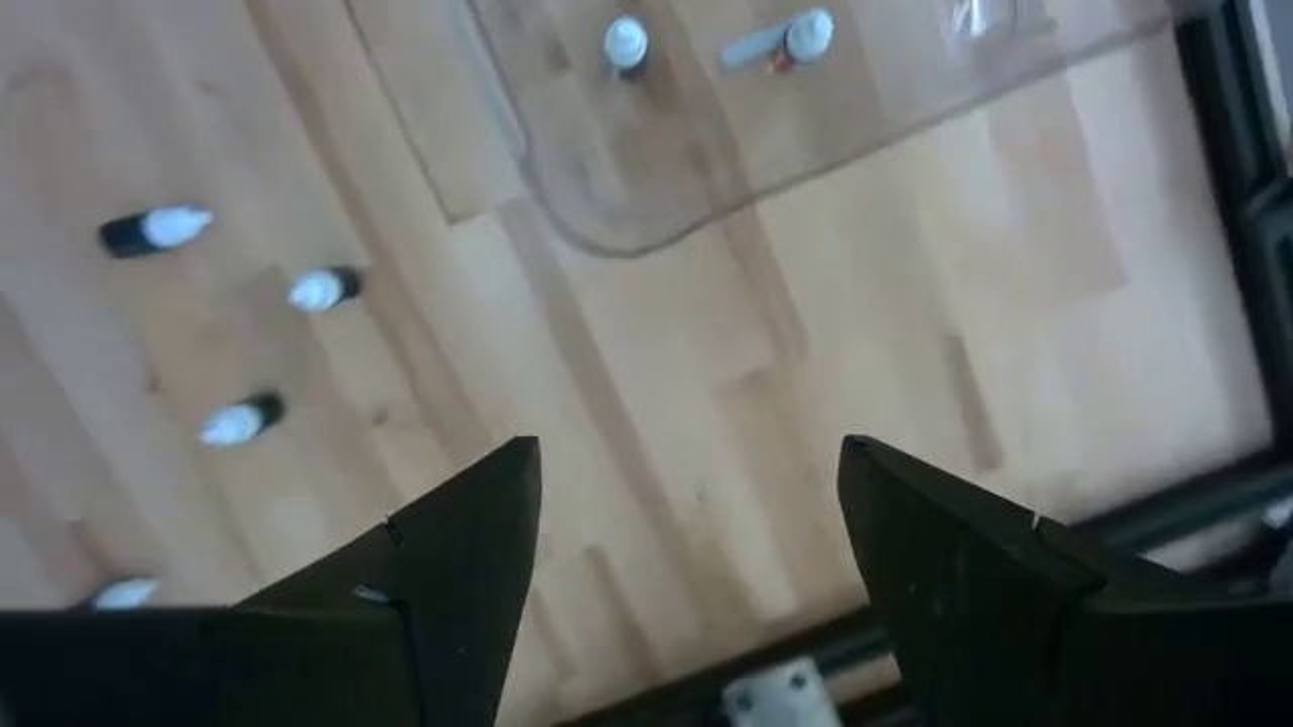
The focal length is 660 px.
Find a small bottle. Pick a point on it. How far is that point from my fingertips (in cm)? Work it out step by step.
Where the fingertips would meet: pixel (707, 473), depth ~ 10.9 cm
Small bottle: pixel (154, 231), depth ~ 31.0 cm
Forward = object depth - fingertip depth = 31.0 - 10.9 = 20.1 cm
Right of the fingertips ~ -24.4 cm
Down from the fingertips ~ -8.1 cm
Straight-line distance = sqrt(forward**2 + right**2 + down**2) = sqrt(20.1**2 + (-24.4)**2 + (-8.1)**2) = 32.6 cm
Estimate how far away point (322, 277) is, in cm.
30.0
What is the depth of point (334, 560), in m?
0.07
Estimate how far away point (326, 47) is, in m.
0.31
